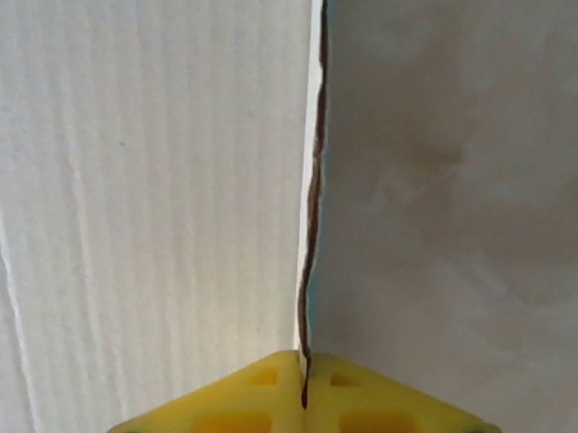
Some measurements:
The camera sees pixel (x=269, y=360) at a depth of 87 millimetres.
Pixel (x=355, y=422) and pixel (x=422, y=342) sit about 55 millimetres from each other.
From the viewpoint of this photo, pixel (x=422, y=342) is 123 millimetres away.
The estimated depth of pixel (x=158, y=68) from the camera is 95 millimetres.
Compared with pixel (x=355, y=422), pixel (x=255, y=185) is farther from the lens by 32 millimetres.
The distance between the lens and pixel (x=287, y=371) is 84 millimetres.
